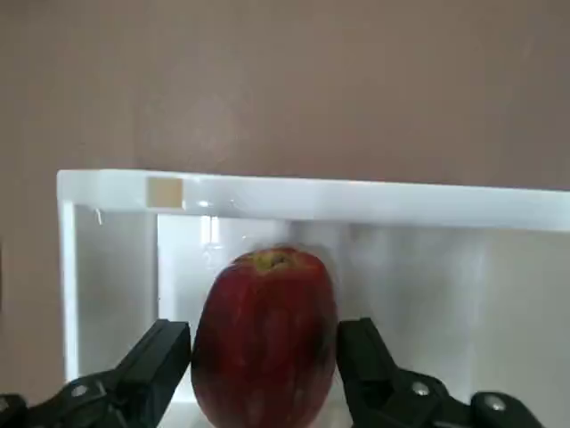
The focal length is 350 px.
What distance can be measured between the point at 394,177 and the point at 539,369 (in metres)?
0.124

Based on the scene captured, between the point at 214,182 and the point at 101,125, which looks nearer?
the point at 214,182

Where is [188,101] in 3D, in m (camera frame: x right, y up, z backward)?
(-0.057, 0.066, -0.195)

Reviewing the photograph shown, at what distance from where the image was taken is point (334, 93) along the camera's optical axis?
0.644 ft

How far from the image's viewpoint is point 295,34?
19.3 centimetres

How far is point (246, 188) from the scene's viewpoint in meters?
0.092

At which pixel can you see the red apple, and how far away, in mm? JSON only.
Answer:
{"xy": [265, 343], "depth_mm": 127}

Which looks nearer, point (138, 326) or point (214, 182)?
point (214, 182)

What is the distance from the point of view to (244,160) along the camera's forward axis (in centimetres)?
19.9

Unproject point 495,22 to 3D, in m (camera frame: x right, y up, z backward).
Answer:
(0.118, 0.111, -0.194)

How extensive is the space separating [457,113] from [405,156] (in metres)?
0.039

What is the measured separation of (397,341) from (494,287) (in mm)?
66

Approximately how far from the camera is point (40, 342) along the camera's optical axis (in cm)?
20.8

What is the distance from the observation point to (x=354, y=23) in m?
0.192

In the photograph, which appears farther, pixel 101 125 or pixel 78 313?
pixel 101 125

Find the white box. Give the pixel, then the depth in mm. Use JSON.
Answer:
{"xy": [313, 197], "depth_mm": 92}

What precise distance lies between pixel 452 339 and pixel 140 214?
7.88 inches

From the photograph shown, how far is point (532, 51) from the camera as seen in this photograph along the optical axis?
19.6cm

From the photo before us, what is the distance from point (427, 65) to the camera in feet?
0.641
